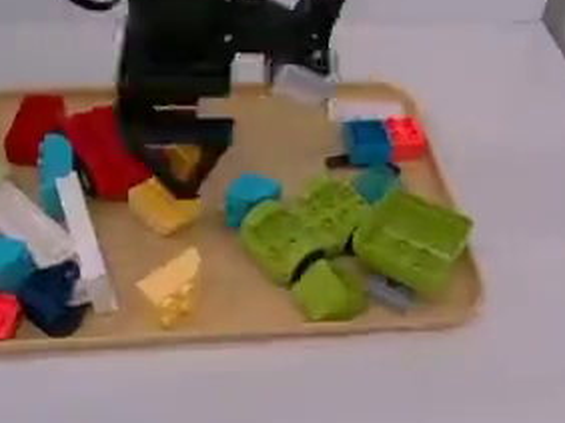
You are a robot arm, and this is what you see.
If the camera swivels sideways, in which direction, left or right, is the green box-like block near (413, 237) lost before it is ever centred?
left
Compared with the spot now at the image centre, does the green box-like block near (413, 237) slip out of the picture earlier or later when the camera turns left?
earlier
